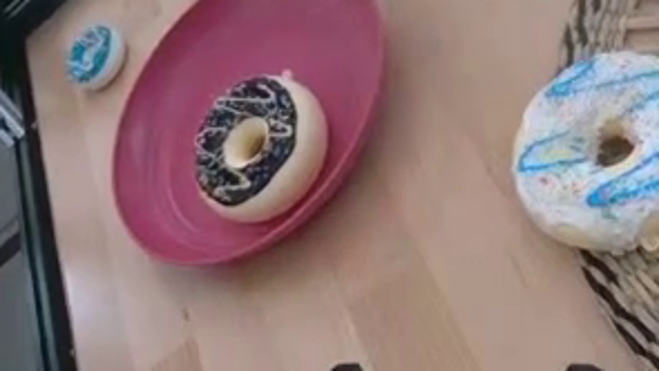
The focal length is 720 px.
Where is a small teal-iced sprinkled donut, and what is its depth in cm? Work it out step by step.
Pixel: (97, 48)
Edges: (72, 81), (119, 34)
Span in the image = √((119 - 72)² + (81 - 34)²) = 66 px
Physical span ≈ 5.1 cm
Distance = focal length × physical span / span in the image = 720 × 5.1 / 66 = 55.6 cm
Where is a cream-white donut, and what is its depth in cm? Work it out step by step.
Pixel: (615, 148)
Edges: (615, 54), (615, 251)
Span in the image = 251 - 54 = 197 px
Physical span ≈ 8.3 cm
Distance = focal length × physical span / span in the image = 720 × 8.3 / 197 = 30.3 cm
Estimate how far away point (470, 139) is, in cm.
36.1
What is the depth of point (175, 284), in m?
0.43
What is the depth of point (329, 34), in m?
0.42
